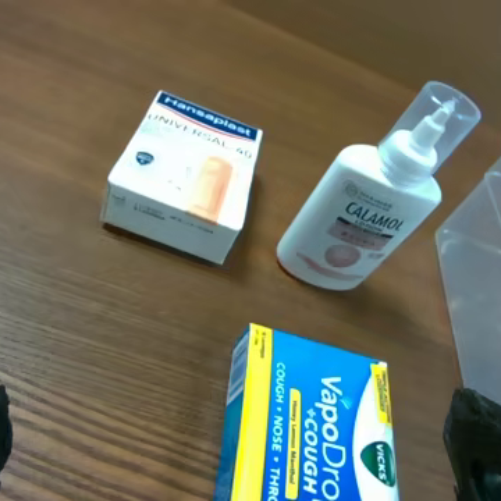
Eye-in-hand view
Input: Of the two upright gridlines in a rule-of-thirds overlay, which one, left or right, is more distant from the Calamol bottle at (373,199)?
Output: left
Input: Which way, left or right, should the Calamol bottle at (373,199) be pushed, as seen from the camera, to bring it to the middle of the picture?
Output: left
